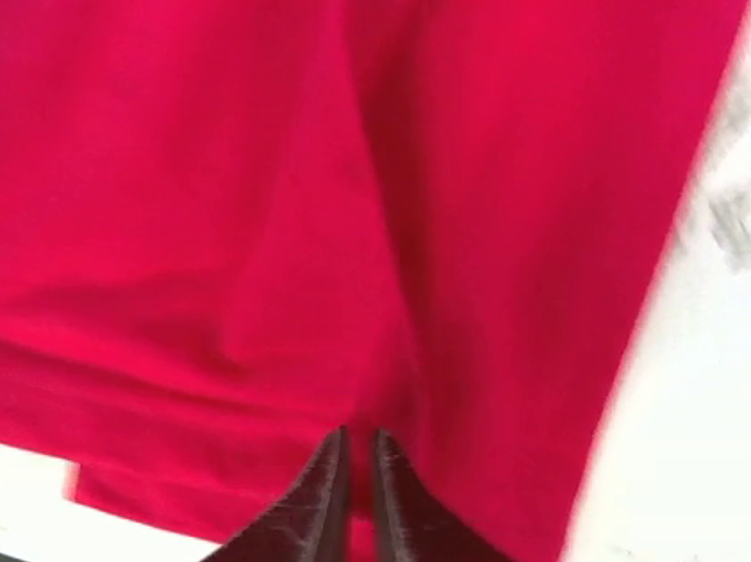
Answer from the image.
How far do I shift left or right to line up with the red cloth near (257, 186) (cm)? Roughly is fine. Left by 2 centimetres.
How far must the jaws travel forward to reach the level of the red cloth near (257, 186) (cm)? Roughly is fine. 5 centimetres.
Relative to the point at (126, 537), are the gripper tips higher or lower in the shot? Higher.
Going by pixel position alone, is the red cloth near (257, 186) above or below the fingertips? Above.
